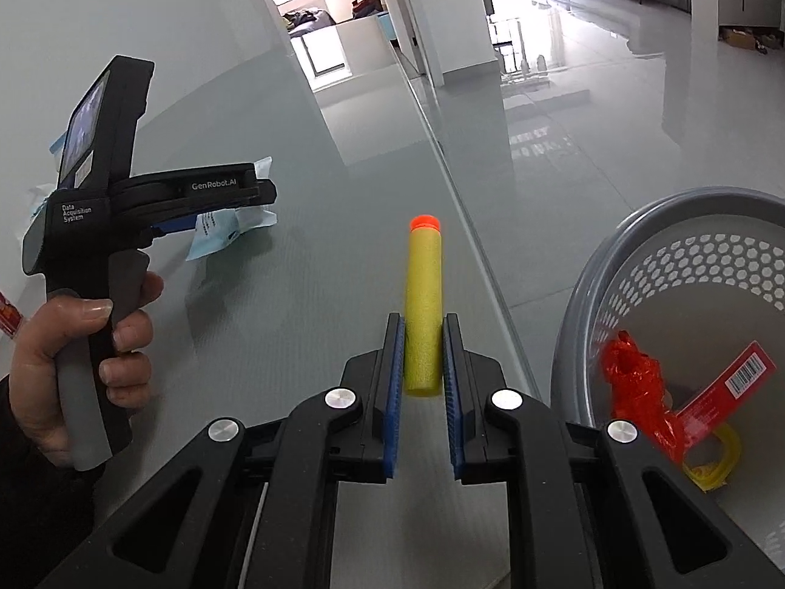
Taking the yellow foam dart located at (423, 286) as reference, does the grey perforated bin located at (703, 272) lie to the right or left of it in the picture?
Right.
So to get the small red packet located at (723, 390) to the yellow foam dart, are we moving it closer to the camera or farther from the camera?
Closer.
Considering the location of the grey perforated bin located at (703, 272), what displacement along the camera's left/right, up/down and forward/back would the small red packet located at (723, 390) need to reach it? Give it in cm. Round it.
2 cm to the left, 10 cm up, 3 cm forward.
